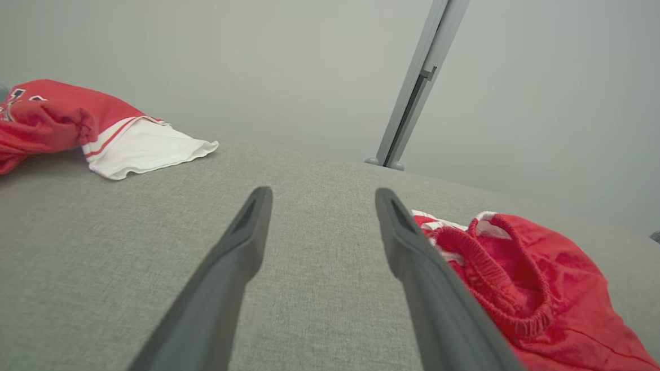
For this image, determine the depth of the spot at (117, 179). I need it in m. 0.276 metres from the camera.
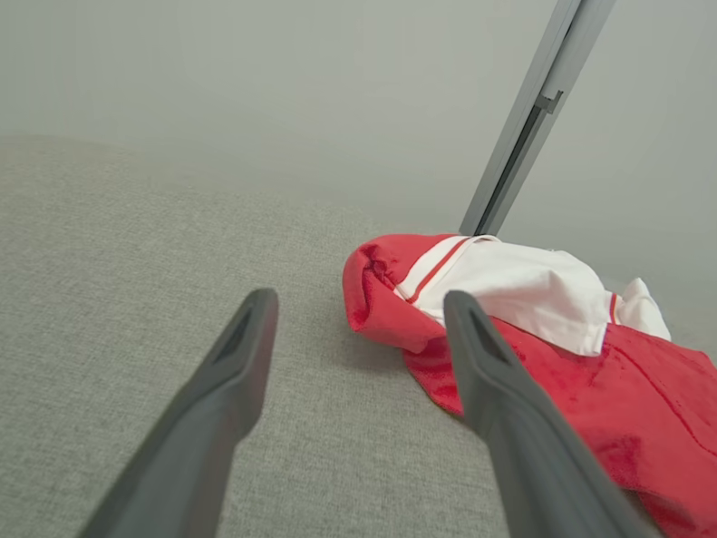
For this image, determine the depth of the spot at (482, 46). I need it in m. 0.632 metres from the camera.
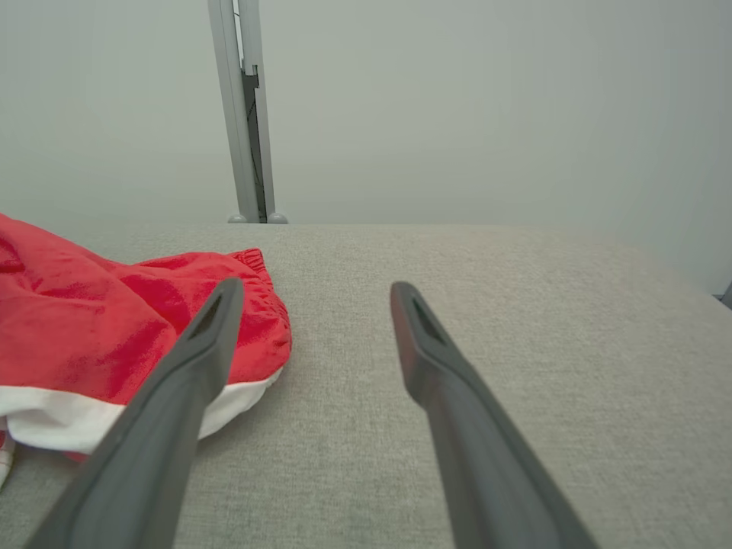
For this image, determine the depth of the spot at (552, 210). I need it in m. 0.740 metres from the camera.
